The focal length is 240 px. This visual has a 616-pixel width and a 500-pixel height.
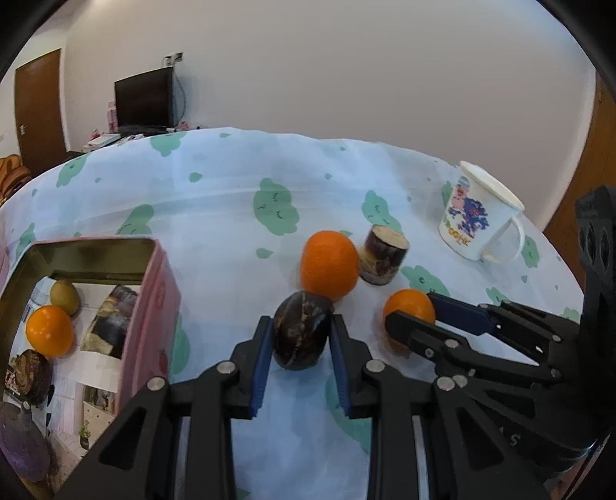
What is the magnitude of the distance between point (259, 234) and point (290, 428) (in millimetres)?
154

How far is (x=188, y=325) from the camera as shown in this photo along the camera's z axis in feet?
0.442

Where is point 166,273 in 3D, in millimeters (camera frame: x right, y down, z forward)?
(-77, 6, 118)

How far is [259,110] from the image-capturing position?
1.095 metres

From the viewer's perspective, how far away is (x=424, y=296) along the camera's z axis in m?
0.139

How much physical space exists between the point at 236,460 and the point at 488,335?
22.2 cm

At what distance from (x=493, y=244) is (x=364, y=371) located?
0.855 feet

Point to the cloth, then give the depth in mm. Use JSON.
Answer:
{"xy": [231, 215], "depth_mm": 212}

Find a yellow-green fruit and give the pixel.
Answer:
(64, 296)

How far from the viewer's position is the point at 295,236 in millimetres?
210

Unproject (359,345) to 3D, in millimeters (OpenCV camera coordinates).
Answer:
(24, 34, 92)

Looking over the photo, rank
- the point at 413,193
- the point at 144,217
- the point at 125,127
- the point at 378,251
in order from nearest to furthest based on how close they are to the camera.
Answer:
the point at 378,251
the point at 144,217
the point at 413,193
the point at 125,127

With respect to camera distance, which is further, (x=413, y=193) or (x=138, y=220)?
(x=413, y=193)

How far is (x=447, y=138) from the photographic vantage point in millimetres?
858

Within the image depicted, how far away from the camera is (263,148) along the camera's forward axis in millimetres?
229

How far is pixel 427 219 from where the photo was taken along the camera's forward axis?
0.280 m

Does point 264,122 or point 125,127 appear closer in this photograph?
point 264,122

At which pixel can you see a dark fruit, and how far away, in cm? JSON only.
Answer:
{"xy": [302, 331], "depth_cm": 10.5}

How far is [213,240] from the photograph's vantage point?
188 mm

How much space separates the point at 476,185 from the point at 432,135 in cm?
98.3
